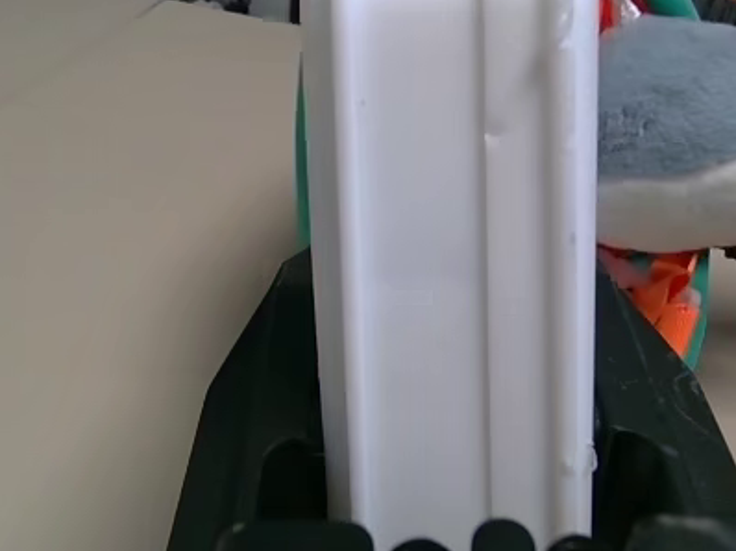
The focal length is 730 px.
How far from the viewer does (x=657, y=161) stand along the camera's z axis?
0.195 metres

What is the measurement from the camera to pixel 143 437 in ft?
1.100

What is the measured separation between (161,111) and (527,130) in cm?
55.4

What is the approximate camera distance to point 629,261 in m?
0.250

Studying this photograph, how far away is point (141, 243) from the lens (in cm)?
44.6

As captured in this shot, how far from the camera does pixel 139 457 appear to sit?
1.070 feet

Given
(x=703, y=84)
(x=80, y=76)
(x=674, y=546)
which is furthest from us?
(x=80, y=76)

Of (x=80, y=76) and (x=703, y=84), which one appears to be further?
(x=80, y=76)

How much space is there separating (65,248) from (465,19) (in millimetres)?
406

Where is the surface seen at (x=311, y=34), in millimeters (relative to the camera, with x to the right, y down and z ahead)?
(-6, -25, 74)

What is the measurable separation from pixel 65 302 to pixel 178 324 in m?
0.062

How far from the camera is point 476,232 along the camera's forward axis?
7.6cm

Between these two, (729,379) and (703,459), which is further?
(729,379)

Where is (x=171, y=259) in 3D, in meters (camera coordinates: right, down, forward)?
(-0.117, -0.010, 0.437)

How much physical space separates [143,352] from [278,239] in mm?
124

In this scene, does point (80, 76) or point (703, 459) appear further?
point (80, 76)

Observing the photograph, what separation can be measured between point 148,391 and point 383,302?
303 mm

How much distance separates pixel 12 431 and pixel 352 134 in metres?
0.310

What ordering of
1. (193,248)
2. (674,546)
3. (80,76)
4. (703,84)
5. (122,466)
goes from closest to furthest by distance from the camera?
(674,546)
(703,84)
(122,466)
(193,248)
(80,76)

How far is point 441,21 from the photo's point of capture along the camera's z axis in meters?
0.071

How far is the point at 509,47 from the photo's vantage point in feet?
0.233

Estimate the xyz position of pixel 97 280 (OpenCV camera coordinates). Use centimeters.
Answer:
(-15.2, 0.2, 41.5)

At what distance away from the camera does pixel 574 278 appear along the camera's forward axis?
0.077 metres
